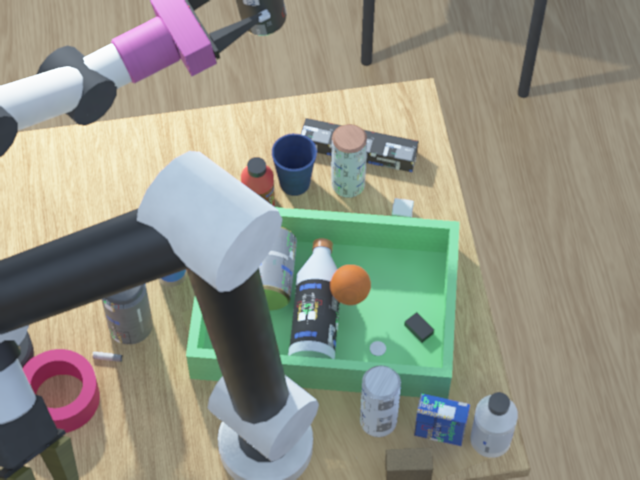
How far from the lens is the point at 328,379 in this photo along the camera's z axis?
2.263m

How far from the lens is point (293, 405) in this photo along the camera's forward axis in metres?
2.074

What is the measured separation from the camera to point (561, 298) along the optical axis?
11.199 ft

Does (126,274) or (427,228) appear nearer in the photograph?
(126,274)

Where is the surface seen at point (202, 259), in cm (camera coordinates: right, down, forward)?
(-11.8, 2.0, 157.9)

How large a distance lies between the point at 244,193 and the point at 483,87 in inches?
85.83

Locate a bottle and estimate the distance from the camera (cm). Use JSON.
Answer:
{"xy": [259, 179], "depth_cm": 237.6}

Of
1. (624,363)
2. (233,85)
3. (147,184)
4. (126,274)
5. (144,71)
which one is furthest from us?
(233,85)

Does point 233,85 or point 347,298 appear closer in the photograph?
point 347,298

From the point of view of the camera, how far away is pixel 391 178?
248.3 centimetres

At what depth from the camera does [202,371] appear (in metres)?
2.277

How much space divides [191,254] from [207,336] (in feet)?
2.492

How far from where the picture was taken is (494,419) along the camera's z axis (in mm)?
2156

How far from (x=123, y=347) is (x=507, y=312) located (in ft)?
4.182

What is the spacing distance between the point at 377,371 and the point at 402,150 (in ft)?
1.474

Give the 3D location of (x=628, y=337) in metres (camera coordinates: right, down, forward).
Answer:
(0.663, 0.209, 3.365)

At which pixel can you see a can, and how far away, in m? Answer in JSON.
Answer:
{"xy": [380, 400], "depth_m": 2.144}

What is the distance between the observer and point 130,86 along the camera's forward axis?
370.2 cm

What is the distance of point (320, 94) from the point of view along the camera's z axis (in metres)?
2.566
